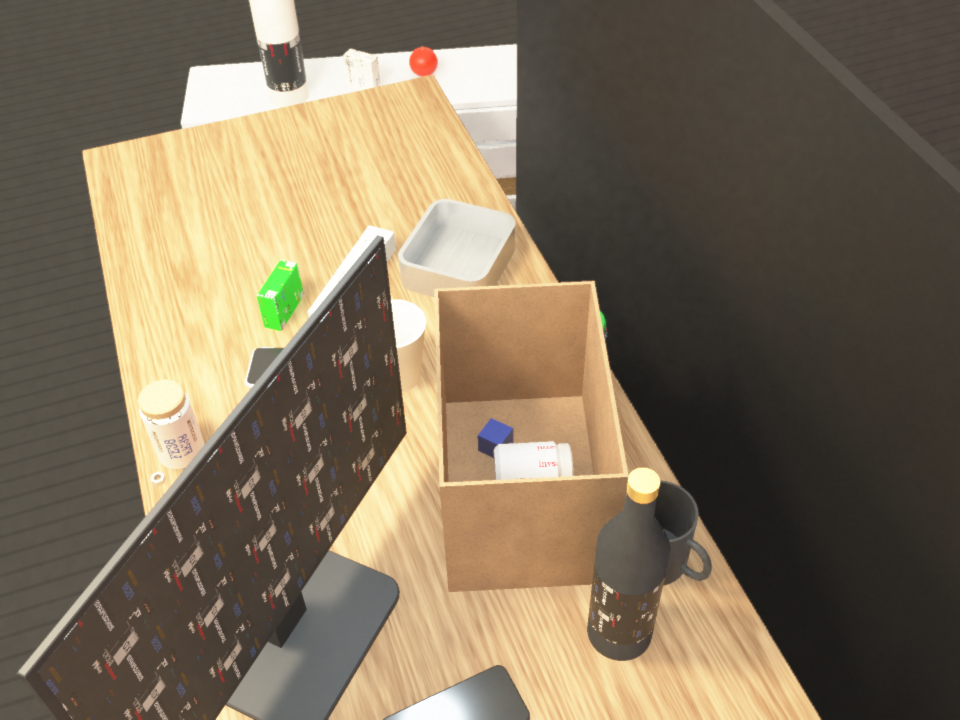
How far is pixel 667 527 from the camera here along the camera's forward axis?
130.6 cm

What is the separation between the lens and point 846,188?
3.746ft

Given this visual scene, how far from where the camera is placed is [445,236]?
1.70m

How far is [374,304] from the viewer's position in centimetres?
111.8

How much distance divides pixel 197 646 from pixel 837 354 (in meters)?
0.79

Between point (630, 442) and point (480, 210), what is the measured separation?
47.6 centimetres

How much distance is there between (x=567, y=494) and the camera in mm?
1122

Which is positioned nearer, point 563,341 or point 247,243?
point 563,341

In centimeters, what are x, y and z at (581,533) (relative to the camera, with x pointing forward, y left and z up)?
(118.0, -11.5, -19.6)

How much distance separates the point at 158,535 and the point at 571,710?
20.82 inches

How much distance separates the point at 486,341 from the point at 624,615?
416 mm

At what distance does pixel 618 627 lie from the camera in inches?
44.95

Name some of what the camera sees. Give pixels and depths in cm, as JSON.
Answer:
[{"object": "monitor", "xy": [250, 544], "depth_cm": 103.0}, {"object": "bottle", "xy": [629, 573], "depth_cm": 106.0}]

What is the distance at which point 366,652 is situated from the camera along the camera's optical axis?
120.5cm

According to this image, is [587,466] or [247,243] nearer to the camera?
[587,466]

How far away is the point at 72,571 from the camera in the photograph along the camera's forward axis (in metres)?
2.08

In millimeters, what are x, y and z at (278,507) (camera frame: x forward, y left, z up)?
(1061, 205, -150)

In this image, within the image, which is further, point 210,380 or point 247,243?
point 247,243
